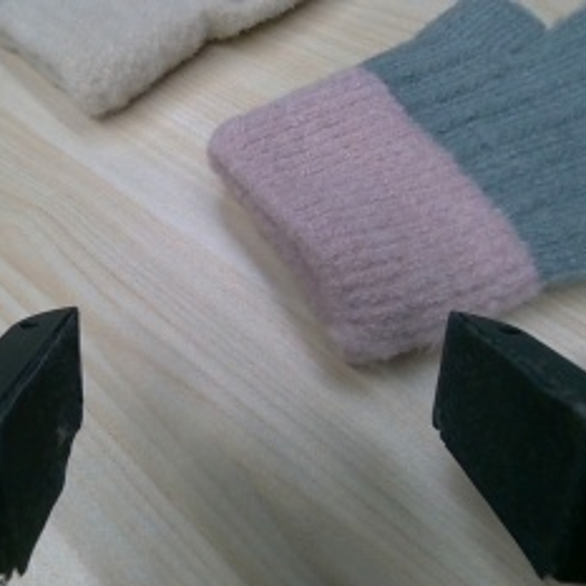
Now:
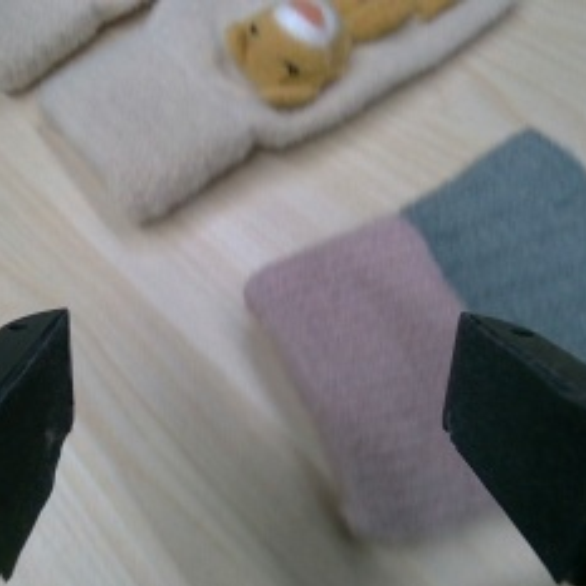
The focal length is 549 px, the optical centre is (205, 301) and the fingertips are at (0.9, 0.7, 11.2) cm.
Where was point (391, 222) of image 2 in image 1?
[348, 71]
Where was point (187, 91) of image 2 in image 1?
out of view
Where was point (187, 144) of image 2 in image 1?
[140, 31]
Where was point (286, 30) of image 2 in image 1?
out of view
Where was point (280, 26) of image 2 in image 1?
out of view
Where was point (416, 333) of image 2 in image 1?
[384, 160]
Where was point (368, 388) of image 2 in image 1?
[341, 209]
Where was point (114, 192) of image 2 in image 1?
[71, 84]
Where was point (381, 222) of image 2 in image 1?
[337, 73]
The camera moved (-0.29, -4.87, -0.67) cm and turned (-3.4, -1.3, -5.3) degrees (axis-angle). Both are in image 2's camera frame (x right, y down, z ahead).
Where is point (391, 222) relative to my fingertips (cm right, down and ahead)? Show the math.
Same point in image 1: (348, 71)
Lens distortion: small
Corrected for the turn = (348, 71) rotated by (3.4, 1.3, 5.3) degrees = (388, 45)
Parallax in y = 45 - 222 = -177 px
Pixels from centre = 45 - 301 = -256 px
Depth = (focal length · move down - pixels from centre · move ahead) / parallax = (549 · (-4.87) - (-256) · (-0.67)) / (-177) = (-2673.63 - 171.52) / (-177) = -2845.15 / (-177) = 16.1 cm
Right of the camera = (x - centre x) · depth / focal length = (391 - 205) · 16.1 / 549 = 5.5 cm
Down from the camera = (y - centre y) · depth / focal length = (222 - 301) · 16.1 / 549 = -2.3 cm
From the fingertips = (right, down, depth) - fingertips = (5.5, -2.3, 16.1) - (0.9, 0.7, 11.2) = (4.6, -3.0, 4.9) cm
If I closed now, would that point be between the fingertips? no
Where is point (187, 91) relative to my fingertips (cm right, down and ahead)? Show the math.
Same point in image 1: out of view, so can't triangulate
Estimated depth ≈ 19.2 cm
Right of the camera = (x - centre x) · depth / focal length = (187 - 205) · 19.2 / 549 = -0.6 cm
Down from the camera = (y - centre y) · depth / focal length = (91 - 301) · 19.2 / 549 = -7.3 cm
From the fingertips = (right, down, depth) - fingertips = (-0.6, -7.3, 19.2) - (0.9, 0.7, 11.2) = (-1.5, -8.0, 8.0) cm
If I closed now, would that point be between the fingertips? no
